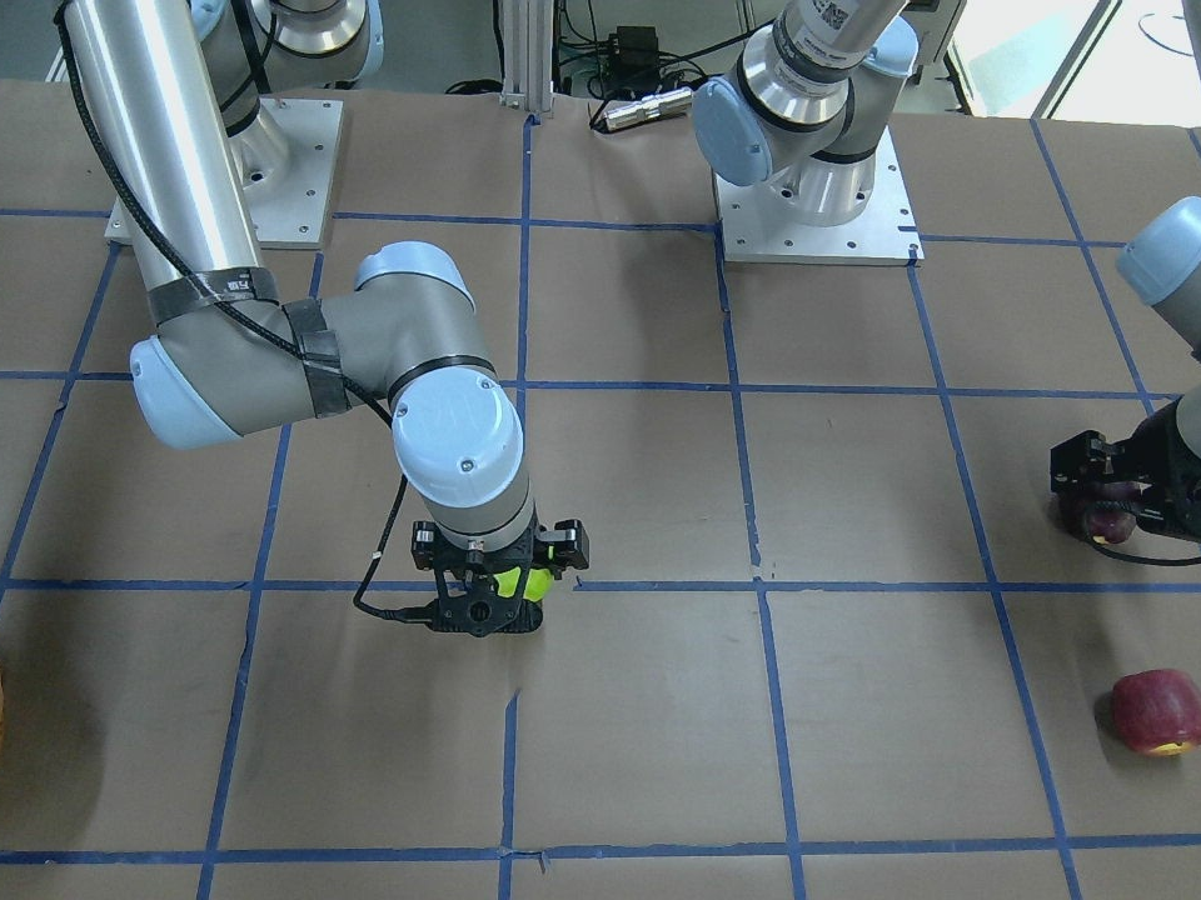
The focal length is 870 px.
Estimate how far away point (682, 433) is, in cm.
94.9
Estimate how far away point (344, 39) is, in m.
0.92
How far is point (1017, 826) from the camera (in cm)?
76.5
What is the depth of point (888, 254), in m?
1.09
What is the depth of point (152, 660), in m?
0.80
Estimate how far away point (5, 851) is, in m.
0.72
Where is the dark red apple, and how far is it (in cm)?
(1074, 508), 87.7 cm
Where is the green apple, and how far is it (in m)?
(508, 579), 0.649 m
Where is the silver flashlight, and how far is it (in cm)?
(649, 108), 118.6 cm
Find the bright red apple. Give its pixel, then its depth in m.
(1161, 713), 0.755 m
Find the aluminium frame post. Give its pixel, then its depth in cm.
(528, 26), 108.6 cm
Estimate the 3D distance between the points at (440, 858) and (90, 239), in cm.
82.8
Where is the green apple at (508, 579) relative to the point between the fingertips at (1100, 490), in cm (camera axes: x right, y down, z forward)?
-57.3, 5.7, -22.6
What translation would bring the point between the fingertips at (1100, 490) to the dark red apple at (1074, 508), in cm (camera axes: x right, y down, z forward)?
-2.5, 1.8, 0.3
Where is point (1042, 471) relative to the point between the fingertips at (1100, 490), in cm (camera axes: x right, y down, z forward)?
-2.1, -1.8, 7.1
